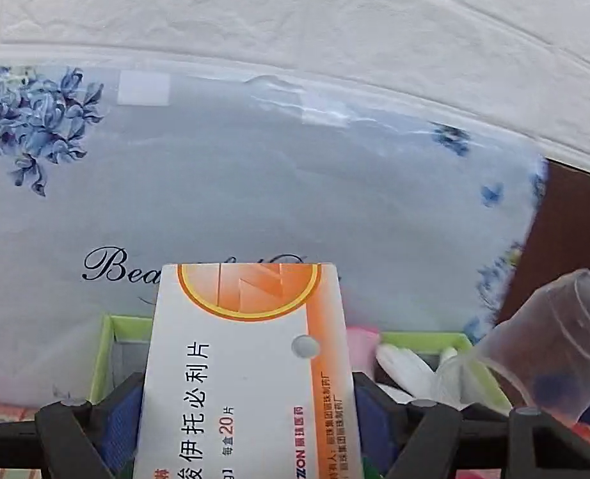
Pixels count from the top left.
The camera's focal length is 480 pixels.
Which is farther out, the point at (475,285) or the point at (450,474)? the point at (475,285)
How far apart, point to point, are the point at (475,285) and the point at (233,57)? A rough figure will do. about 248mm
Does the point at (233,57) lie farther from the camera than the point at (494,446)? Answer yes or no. yes
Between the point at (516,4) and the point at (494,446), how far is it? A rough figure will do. about 327mm
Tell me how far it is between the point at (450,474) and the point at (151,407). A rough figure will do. about 85mm
